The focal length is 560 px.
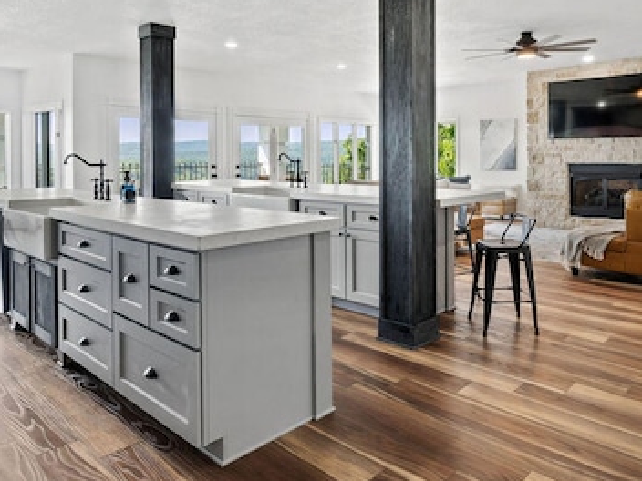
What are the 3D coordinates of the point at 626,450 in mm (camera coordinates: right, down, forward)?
(1198, 818, 2161)

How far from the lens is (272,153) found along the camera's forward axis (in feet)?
33.3

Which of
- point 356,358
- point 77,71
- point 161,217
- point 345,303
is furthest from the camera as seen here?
point 77,71

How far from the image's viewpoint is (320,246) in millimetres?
2465

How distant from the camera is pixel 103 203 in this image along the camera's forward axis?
366 cm

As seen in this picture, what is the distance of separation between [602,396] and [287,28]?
4912mm

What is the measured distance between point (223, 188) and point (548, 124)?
5.92 metres

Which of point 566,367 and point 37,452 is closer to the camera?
point 37,452

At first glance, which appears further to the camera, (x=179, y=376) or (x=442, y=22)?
(x=442, y=22)

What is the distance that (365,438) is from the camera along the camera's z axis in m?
2.36

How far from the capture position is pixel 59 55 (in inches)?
307

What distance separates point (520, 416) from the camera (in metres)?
2.47

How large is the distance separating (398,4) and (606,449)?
2551mm

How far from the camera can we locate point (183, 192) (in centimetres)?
600

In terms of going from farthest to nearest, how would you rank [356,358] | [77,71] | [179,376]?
1. [77,71]
2. [356,358]
3. [179,376]

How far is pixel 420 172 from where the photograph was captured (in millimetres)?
3293

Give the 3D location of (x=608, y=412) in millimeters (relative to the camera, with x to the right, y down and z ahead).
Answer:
(1295, 769, 2476)

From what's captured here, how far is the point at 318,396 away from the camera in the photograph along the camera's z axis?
2533 mm

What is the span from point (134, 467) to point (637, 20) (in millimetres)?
6073

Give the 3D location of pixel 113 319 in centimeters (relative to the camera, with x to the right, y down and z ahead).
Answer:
(-92, 34, 262)

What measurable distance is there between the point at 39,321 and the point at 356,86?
27.3ft

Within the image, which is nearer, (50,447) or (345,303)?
(50,447)

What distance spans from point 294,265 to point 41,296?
186cm
